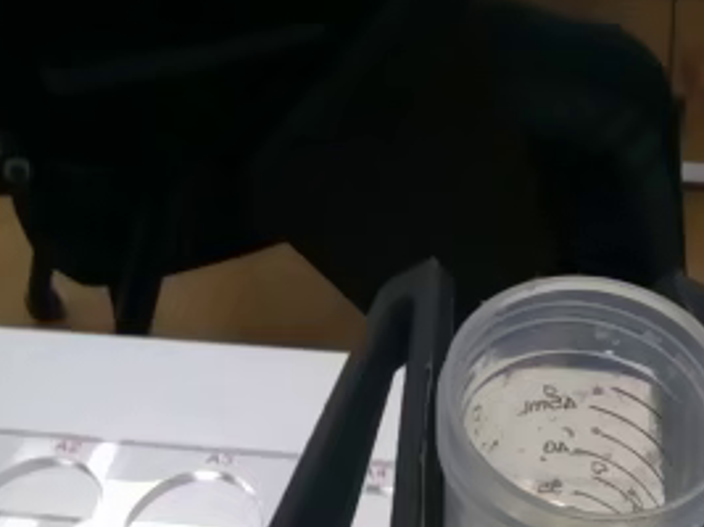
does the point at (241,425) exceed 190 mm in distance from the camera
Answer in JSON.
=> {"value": true}
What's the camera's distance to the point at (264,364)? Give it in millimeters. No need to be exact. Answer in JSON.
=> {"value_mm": 323}
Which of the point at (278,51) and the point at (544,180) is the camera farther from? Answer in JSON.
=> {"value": "point at (544,180)"}
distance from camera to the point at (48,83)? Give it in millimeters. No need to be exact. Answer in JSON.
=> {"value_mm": 688}
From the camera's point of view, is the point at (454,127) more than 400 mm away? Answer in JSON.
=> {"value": true}
